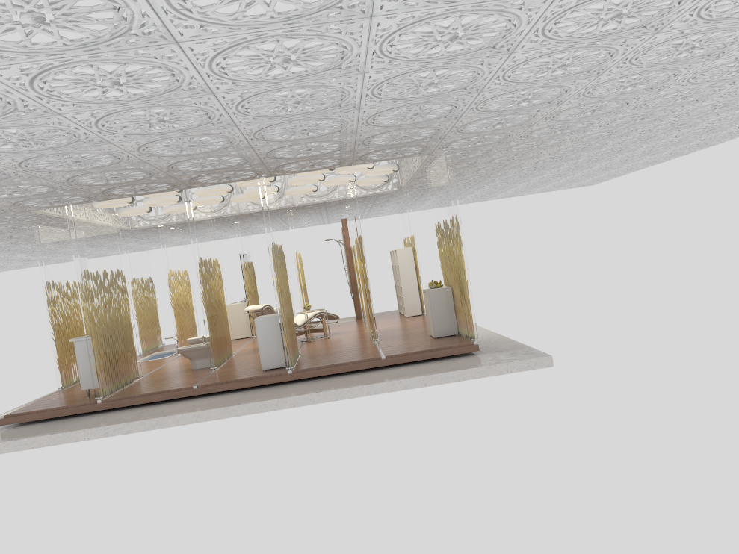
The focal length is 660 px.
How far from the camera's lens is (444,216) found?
31.4 ft

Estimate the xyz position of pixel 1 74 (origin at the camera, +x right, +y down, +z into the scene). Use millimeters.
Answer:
(-2361, -1303, 4252)

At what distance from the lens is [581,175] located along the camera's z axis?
1829 centimetres

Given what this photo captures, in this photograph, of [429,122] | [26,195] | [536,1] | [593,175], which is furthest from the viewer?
[593,175]

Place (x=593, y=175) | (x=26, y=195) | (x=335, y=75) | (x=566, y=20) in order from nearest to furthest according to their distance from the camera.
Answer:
(x=566, y=20) → (x=335, y=75) → (x=26, y=195) → (x=593, y=175)

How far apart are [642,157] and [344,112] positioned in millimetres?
11431

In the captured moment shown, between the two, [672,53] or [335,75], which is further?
[672,53]

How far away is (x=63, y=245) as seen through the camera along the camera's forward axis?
1120 cm

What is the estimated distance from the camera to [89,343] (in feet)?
28.4

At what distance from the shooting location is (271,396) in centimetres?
803

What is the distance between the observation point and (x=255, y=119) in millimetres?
6417

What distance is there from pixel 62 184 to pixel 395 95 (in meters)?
4.58

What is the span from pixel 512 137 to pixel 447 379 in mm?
4069

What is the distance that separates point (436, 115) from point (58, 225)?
26.1 ft

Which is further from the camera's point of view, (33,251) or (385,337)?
(33,251)

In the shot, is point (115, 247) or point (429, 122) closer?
point (429, 122)

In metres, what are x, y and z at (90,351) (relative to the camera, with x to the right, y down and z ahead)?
(-3.65, 0.97, 8.65)

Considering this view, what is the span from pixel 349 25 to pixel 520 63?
2.14m

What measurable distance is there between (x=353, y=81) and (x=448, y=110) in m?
2.01

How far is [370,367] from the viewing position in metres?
8.75

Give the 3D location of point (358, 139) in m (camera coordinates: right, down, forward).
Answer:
(-0.14, -1.71, 8.21)

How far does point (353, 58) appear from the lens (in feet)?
16.4

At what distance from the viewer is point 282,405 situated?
778 centimetres
